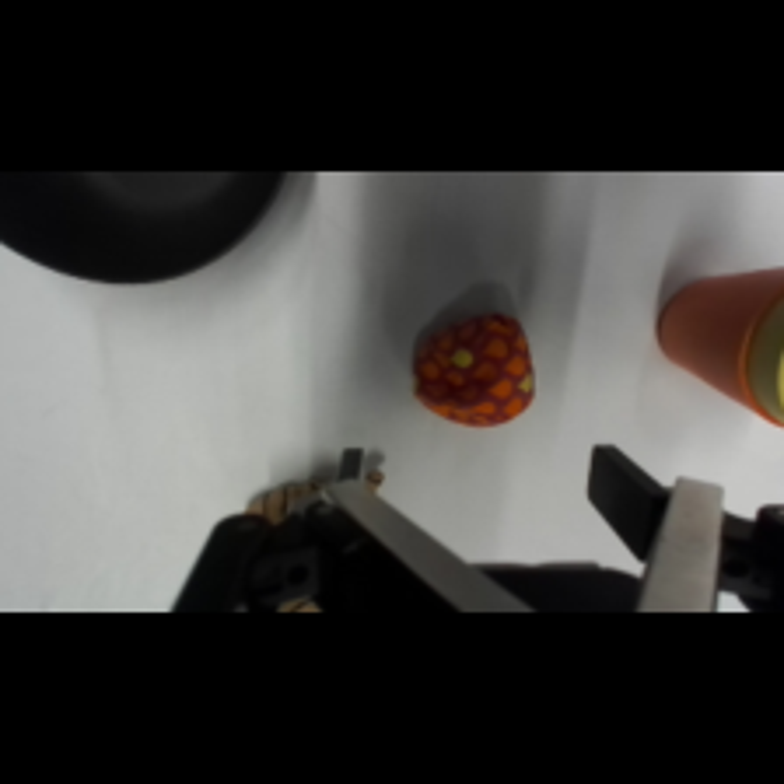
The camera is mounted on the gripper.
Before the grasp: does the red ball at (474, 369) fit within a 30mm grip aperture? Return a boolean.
false
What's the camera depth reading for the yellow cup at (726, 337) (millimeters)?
212mm
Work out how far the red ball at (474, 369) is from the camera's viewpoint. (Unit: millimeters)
237mm
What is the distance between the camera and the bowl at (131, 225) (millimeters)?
241mm
